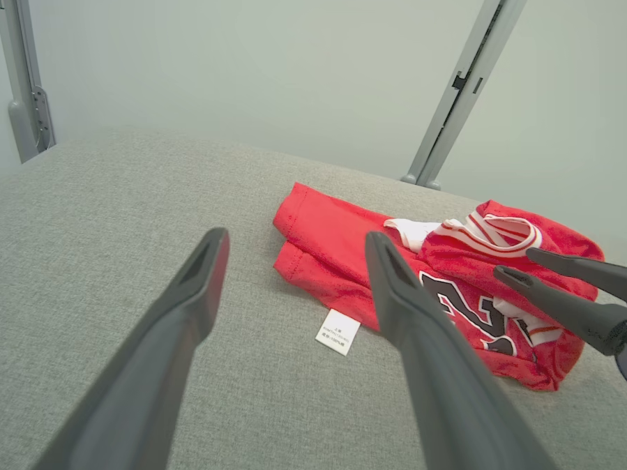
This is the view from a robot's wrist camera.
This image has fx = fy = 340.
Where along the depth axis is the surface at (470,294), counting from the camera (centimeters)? approx. 32 centimeters
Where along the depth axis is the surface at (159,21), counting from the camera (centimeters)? approx. 70 centimeters
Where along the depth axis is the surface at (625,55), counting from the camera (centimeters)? approx. 71 centimeters
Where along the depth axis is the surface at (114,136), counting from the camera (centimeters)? approx. 44 centimeters
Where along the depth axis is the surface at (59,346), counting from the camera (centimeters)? approx. 21 centimeters
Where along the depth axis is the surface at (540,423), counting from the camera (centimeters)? approx. 26 centimeters
